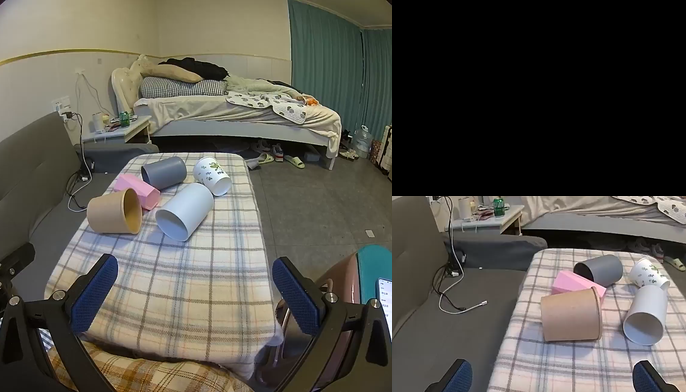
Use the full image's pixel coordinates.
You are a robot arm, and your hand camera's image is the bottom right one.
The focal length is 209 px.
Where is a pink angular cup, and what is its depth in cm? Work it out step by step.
Position in the image: (576, 283)
Edges: (553, 281), (600, 285)
Span in the image = sqrt((600 - 553)**2 + (285 - 281)**2) = 47 px
Actual span ~ 9.1 cm
Distance from the camera = focal length * actual span / span in the image = 209 * 9.1 / 47 = 40.5 cm
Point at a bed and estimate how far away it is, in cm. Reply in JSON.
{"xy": [610, 207], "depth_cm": 142.6}
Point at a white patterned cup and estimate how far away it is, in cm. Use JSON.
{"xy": [648, 274], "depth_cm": 42.4}
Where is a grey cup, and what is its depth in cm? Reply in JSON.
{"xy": [600, 269], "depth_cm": 42.7}
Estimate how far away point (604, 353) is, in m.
0.324
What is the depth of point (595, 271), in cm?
41.8
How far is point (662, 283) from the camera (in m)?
0.404
